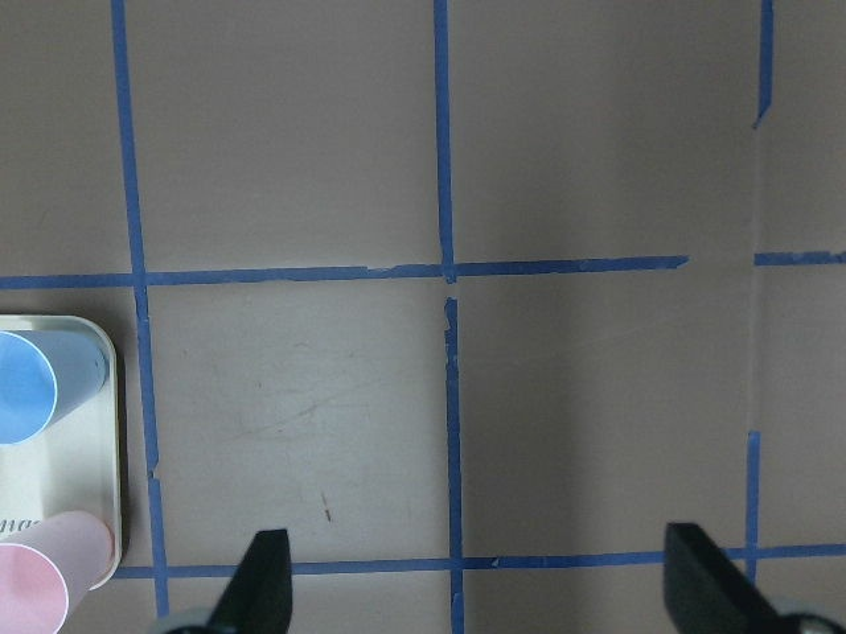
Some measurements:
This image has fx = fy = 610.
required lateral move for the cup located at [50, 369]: Left
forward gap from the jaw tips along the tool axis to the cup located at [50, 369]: 23.6 cm
